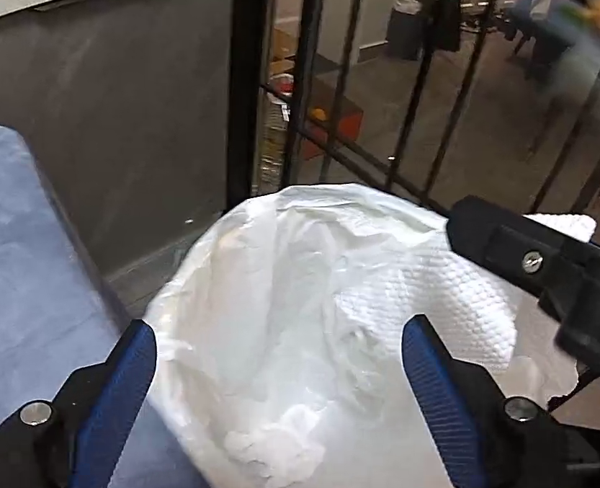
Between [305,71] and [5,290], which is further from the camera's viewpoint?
[305,71]

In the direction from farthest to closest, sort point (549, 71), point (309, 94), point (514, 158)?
point (309, 94)
point (514, 158)
point (549, 71)

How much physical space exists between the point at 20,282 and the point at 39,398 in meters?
0.085

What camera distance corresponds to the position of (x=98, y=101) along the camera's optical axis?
0.729 meters

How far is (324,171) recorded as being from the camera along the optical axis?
3.087ft

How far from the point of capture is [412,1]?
0.581m

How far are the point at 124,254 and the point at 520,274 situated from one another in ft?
3.529

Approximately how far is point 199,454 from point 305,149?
2.663 ft

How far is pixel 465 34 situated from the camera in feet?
1.802

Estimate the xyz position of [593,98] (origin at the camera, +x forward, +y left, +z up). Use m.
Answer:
(0.454, -0.378, 0.175)

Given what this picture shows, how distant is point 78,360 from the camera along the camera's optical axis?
23.0 centimetres

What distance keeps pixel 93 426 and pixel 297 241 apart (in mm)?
279

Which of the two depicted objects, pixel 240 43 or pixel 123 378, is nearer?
pixel 123 378

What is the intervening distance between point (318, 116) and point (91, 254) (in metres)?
0.612

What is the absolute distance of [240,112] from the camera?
101.8 centimetres

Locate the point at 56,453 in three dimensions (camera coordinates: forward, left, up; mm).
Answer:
(68, 45, -41)

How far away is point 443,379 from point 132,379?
7.4cm

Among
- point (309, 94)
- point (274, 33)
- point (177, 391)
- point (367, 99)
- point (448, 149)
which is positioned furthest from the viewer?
point (274, 33)

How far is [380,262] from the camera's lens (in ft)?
1.144

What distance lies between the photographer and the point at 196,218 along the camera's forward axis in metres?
1.169

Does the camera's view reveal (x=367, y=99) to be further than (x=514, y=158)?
Yes

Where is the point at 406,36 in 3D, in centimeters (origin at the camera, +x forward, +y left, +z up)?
(62.5, -17.1, 31.9)

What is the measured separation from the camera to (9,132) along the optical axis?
0.356 m
